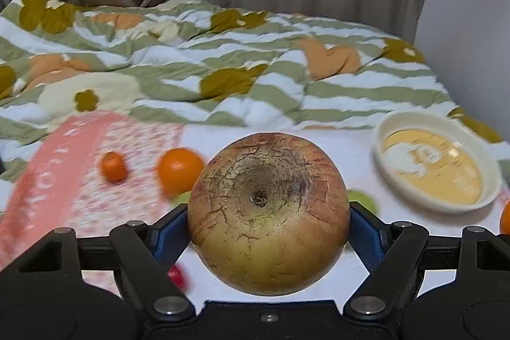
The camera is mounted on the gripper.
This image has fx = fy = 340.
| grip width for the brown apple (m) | 0.06 |
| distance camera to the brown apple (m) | 0.12 |
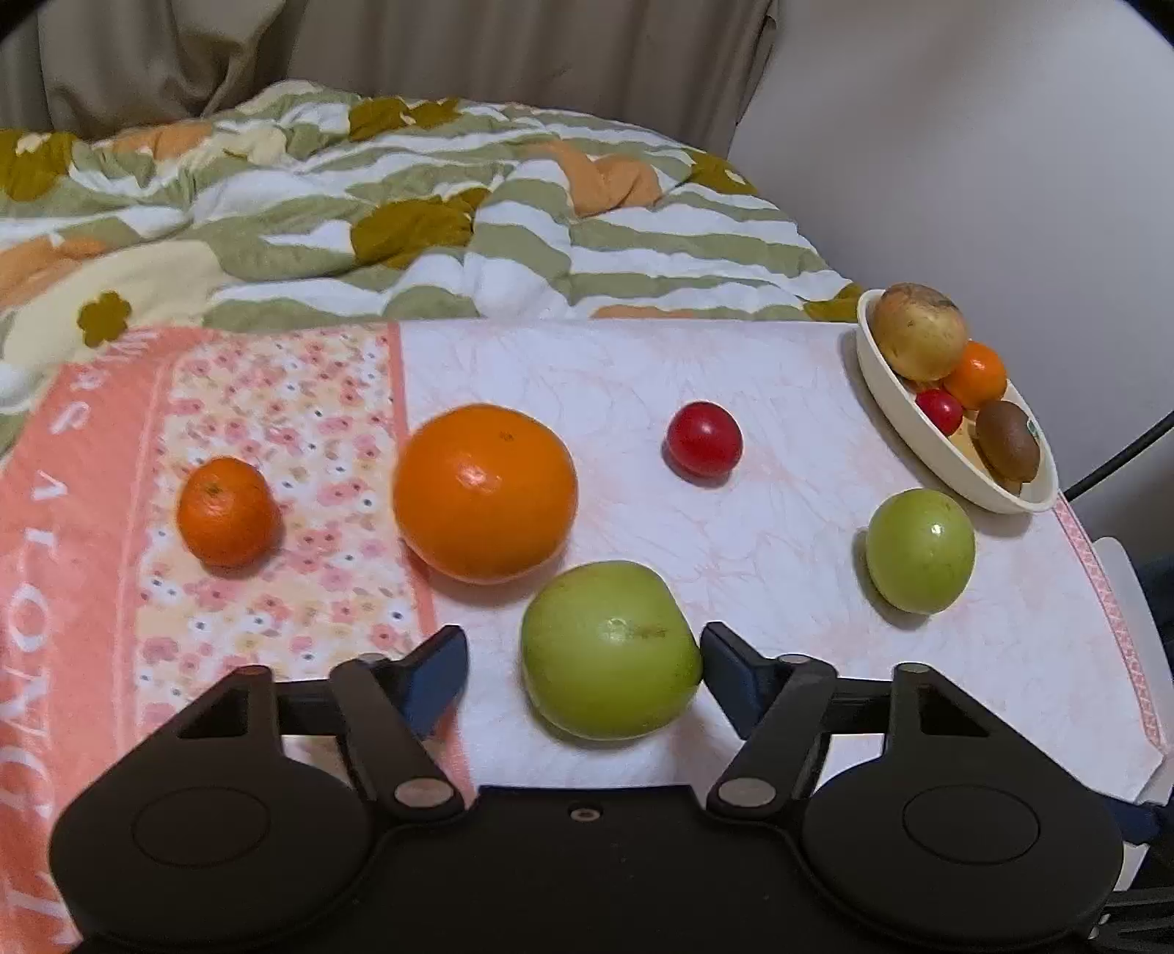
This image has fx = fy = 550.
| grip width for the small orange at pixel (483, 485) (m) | 0.06 |
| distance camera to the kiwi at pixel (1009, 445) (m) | 0.29 |
